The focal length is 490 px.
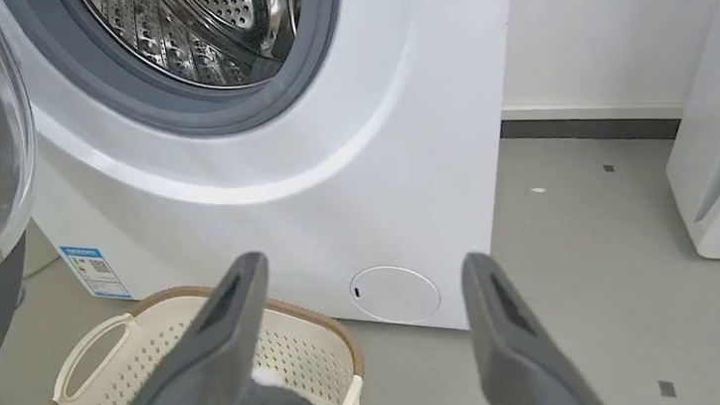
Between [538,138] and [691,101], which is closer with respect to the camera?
[691,101]

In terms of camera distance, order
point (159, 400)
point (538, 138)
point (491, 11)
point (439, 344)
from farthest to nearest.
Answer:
point (538, 138)
point (439, 344)
point (491, 11)
point (159, 400)

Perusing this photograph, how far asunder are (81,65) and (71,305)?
0.470 m

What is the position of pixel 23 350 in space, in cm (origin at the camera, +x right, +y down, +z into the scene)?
(-52.9, 23.2, 73.6)

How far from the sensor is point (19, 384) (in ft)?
2.241

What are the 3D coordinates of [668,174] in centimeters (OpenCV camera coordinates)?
(51.1, -4.6, 81.2)

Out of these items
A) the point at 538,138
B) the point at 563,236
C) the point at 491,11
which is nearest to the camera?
the point at 491,11

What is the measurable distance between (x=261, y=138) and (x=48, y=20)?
0.798 feet

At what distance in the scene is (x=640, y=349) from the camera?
1.990ft

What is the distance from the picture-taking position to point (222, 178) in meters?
0.560

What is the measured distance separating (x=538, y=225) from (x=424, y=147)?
0.426 m

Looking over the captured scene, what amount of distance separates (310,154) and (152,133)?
184mm

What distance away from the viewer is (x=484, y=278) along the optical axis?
0.102 meters

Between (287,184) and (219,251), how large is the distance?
0.154m

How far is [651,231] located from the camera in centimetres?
76.1

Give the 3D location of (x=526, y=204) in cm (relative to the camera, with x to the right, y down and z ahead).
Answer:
(28.8, 0.4, 85.0)

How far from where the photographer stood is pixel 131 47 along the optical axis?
57.3 cm

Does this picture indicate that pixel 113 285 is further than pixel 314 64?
Yes

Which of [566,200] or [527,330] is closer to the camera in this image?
[527,330]

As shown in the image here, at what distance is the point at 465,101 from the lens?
0.424 meters

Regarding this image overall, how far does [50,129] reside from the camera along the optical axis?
558 mm

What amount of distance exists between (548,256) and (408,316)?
267mm

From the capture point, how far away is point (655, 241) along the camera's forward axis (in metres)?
0.743
